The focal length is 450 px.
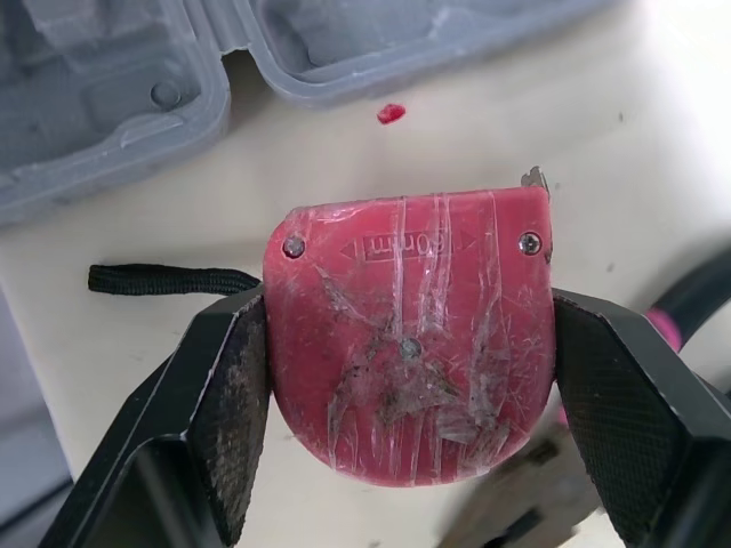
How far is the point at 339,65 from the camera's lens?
4.83 inches

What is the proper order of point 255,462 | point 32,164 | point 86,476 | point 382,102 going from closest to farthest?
point 86,476 → point 255,462 → point 32,164 → point 382,102

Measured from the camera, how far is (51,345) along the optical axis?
0.119 meters

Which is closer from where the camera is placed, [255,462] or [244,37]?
[255,462]

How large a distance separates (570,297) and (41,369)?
134mm

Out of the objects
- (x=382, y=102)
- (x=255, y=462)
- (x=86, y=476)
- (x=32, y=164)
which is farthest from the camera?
(x=382, y=102)

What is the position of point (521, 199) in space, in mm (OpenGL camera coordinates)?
(31, 15, -89)

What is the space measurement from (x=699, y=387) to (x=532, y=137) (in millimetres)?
99

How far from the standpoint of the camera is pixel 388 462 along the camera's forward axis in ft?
0.288

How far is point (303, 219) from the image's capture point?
90 millimetres

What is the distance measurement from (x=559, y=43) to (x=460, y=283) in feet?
0.311

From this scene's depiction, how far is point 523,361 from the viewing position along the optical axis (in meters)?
0.088

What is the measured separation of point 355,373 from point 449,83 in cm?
9.1

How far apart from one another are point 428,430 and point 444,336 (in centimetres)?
1.9

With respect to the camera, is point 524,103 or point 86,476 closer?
point 86,476

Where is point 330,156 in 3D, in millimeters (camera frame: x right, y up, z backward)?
(-10, 35, -132)

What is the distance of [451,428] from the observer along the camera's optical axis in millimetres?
87

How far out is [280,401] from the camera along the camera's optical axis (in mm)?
92

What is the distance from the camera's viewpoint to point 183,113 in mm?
114

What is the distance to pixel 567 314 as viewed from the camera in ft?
0.293

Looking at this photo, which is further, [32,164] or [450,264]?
[32,164]

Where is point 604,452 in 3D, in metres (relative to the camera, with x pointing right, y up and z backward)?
(0.040, -0.030, -0.074)

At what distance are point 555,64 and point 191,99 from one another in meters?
0.110
